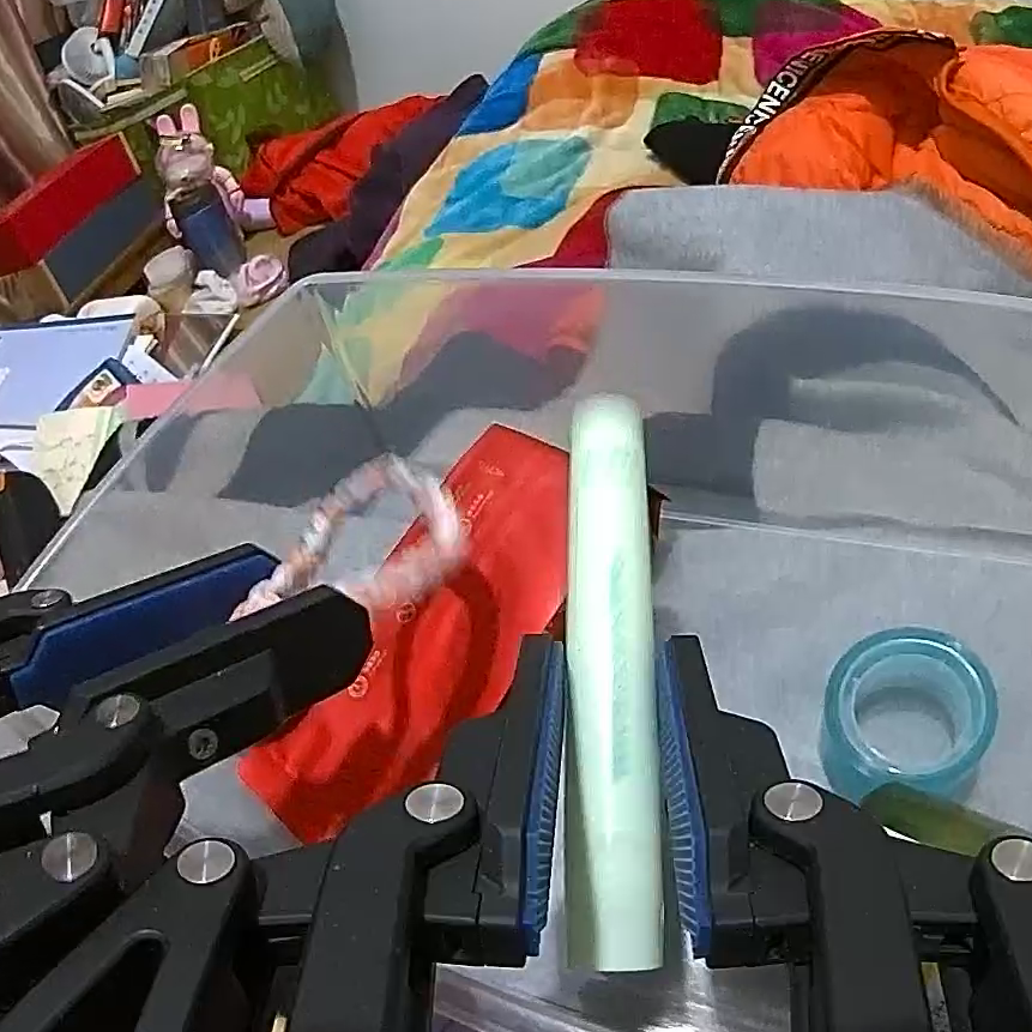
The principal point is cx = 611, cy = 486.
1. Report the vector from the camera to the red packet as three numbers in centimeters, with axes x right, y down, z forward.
(-4.4, 4.2, 18.0)
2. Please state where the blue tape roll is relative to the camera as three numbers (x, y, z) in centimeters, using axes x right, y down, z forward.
(6.7, 4.7, 14.5)
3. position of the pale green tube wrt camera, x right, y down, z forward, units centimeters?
(0.2, 3.0, 11.0)
